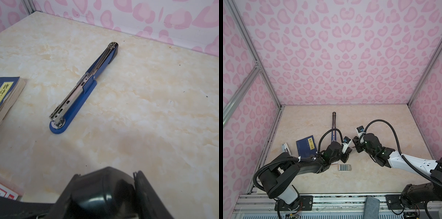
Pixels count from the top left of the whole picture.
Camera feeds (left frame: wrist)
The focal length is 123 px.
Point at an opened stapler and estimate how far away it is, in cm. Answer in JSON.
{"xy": [84, 89], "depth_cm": 28.3}
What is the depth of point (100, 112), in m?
0.275
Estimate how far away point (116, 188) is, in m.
0.069
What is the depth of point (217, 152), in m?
0.224
